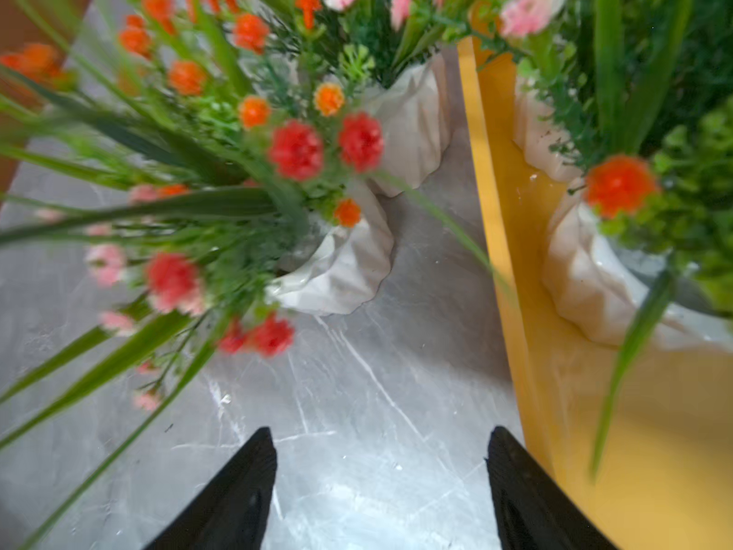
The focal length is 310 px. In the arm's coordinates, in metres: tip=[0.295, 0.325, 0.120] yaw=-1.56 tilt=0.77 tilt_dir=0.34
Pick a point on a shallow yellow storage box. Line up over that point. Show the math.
Shallow yellow storage box: pixel (715, 476)
Where the gripper would land: (433, 400)
Offset right in the image ~ 0.136 m
Offset up in the image ~ -0.026 m
Image right, in the arm's axes = (cos(yaw), sin(yaw)) = (cos(-1.56), sin(-1.56)) = (0.011, -1.000)
Image up, in the arm's axes = (-sin(yaw), cos(yaw)) = (1.000, 0.011)
Move = offset right * image right + offset up * image up = 0.136 * (0.011, -1.000) + (-0.026) * (1.000, 0.011) = (-0.025, -0.136) m
Goal = tip + move = (0.295, 0.325) + (-0.025, -0.136) = (0.270, 0.189) m
Length of the move = sqrt((-0.025)**2 + (-0.136)**2) = 0.138 m
Lined up before moving (within 0.02 m)? 0.138 >= 0.02, so no
